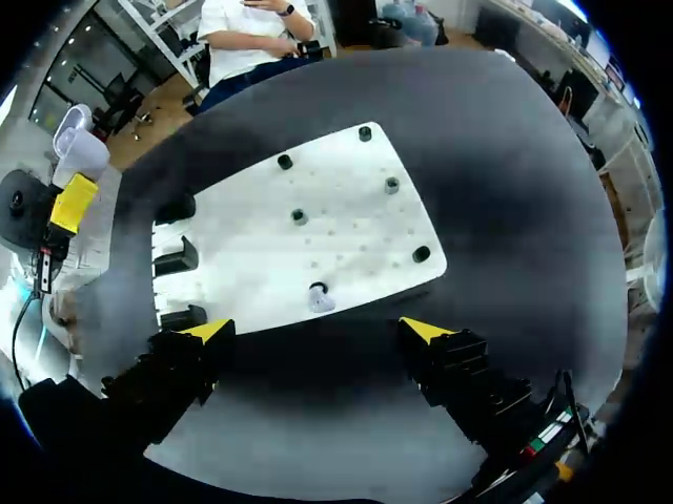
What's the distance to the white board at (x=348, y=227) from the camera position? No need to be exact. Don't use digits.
eighteen centimetres
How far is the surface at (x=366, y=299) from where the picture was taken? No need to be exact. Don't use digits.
sixteen centimetres
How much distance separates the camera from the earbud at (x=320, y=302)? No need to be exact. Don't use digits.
thirteen centimetres
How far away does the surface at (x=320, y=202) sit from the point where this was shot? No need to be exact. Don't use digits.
nineteen centimetres
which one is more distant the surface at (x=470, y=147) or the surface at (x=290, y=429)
the surface at (x=470, y=147)
